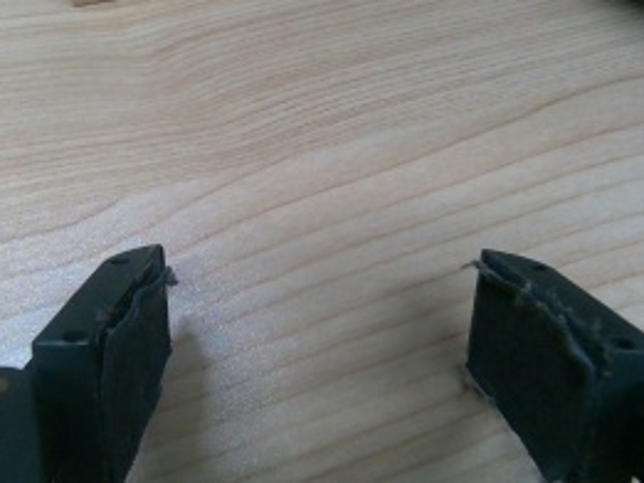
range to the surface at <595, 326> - 7.2 cm
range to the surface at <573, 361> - 7.2 cm
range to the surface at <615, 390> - 6.8 cm
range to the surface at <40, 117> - 13.4 cm
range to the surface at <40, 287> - 10.9 cm
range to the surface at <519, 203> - 13.3 cm
